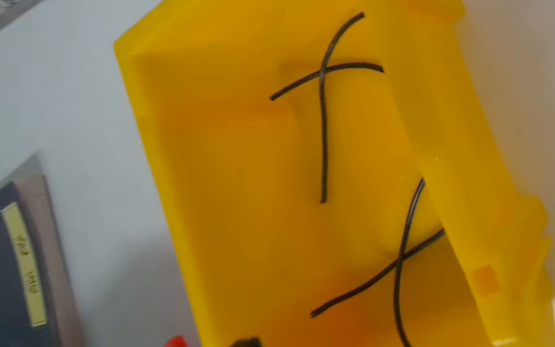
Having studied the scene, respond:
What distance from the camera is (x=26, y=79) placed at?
42.3cm

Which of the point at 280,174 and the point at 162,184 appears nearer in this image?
the point at 162,184

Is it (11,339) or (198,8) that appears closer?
(198,8)

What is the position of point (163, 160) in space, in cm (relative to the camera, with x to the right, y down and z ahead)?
(-4.0, -0.6, 18.9)

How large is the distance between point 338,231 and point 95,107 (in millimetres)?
221

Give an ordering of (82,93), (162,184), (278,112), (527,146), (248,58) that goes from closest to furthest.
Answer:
(527,146), (162,184), (248,58), (278,112), (82,93)

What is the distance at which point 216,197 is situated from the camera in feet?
0.647

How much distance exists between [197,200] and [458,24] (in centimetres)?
12.9

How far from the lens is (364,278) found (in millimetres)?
219

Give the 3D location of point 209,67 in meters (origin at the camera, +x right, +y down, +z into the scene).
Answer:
(-0.027, -0.044, 0.203)

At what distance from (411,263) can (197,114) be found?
11.5 centimetres

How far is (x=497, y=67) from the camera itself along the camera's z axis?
0.537 feet

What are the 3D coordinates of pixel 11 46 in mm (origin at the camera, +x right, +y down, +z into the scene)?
(-206, -101, 431)

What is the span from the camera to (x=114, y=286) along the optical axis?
1.237 feet

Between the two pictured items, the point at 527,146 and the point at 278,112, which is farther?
the point at 278,112

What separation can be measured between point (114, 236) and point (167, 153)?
197 millimetres

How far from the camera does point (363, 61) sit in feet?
0.672

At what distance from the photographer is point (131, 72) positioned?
190 millimetres

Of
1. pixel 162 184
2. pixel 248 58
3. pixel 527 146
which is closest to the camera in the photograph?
pixel 527 146

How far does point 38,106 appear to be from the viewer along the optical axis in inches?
16.33

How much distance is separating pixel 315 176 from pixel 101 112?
0.196 m

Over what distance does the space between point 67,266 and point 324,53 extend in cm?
29.1

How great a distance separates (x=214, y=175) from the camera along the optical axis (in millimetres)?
200
